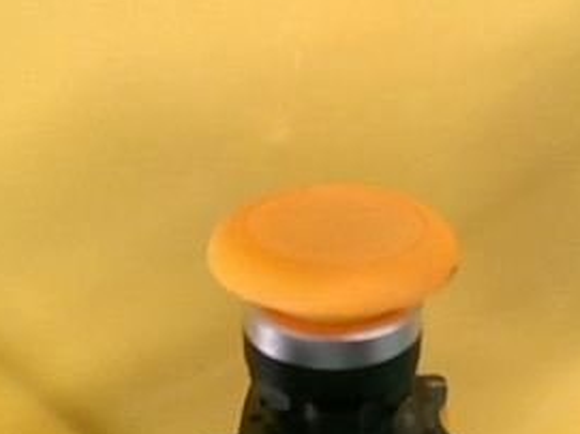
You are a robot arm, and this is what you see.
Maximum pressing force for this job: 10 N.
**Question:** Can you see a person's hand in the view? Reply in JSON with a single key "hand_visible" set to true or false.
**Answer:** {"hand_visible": false}

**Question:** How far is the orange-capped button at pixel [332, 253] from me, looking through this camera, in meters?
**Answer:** 0.136

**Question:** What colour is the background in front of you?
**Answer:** The background is yellow.

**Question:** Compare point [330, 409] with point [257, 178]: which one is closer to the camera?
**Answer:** point [330, 409]

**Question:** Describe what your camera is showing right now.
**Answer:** A mushroom-shaped push button with an orange cap stands in the lower middle of the view. Below the cap are a silver ring and a black body. The background is a plain, blurry yellow surface with some soft shadows.

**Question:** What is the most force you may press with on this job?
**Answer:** 10 N

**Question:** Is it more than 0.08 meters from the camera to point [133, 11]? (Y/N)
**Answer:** Y

